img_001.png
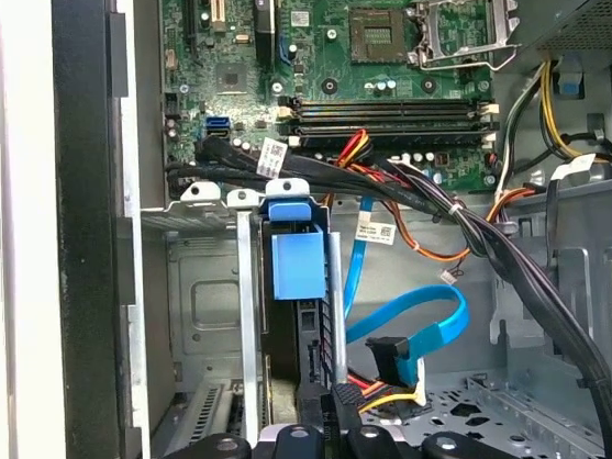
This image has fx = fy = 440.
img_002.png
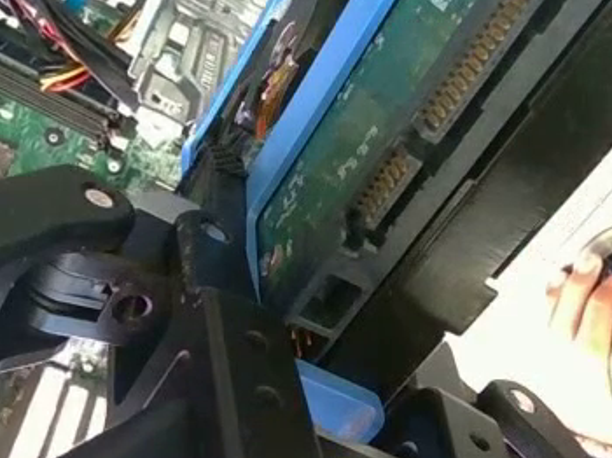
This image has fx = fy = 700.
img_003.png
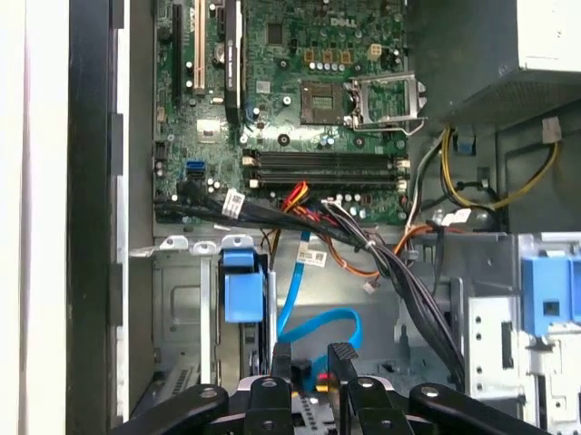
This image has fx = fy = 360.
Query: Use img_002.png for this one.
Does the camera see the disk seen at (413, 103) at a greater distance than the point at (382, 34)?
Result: no
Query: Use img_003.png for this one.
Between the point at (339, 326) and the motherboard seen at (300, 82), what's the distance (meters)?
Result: about 0.24 m
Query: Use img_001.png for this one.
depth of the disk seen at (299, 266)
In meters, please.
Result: about 0.17 m
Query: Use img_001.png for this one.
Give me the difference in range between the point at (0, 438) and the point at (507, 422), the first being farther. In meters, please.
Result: about 0.04 m
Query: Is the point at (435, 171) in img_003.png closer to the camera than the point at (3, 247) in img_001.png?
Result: no
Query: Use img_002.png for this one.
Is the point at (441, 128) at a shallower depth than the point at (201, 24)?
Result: yes
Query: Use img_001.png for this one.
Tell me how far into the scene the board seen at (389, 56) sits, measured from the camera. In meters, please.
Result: about 0.33 m
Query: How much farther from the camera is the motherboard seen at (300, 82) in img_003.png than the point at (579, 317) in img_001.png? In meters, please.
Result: 0.10 m
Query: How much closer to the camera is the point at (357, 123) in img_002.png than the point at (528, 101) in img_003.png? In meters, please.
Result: 0.17 m
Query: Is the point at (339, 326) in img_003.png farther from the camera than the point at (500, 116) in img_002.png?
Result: yes
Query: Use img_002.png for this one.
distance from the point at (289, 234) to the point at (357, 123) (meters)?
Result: about 0.02 m
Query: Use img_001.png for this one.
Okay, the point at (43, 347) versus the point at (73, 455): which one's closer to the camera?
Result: the point at (73, 455)
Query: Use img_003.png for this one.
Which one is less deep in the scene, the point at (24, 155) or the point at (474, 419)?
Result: the point at (474, 419)
